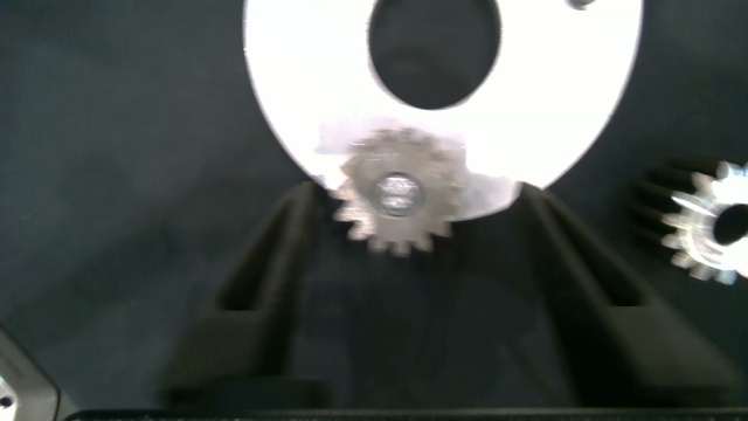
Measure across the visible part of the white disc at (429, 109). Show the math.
Physical span ~ 12.9 cm
Edges: (262, 109), (613, 109)
Apparent span = 613 - 262 = 351 px
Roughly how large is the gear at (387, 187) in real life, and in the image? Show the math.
Physical span ~ 3.7 cm
Edges: (342, 171), (456, 212)
Apparent span = sqrt((456 - 342)**2 + (212 - 171)**2) = 121 px
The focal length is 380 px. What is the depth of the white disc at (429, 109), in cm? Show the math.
Distance = focal length * physical span / apparent span = 380 * 12.9 / 351 = 14.0 cm
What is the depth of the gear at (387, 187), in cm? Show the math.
Distance = focal length * physical span / apparent span = 380 * 3.7 / 121 = 11.6 cm
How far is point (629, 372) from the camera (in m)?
0.067
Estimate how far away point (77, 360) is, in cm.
19.3
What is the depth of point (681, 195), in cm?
12.4
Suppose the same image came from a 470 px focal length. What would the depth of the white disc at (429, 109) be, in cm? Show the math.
Distance = focal length * physical span / apparent span = 470 * 12.9 / 351 = 17.3 cm
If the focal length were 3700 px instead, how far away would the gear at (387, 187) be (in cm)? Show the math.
Distance = focal length * physical span / apparent span = 3700 * 3.7 / 121 = 113.1 cm
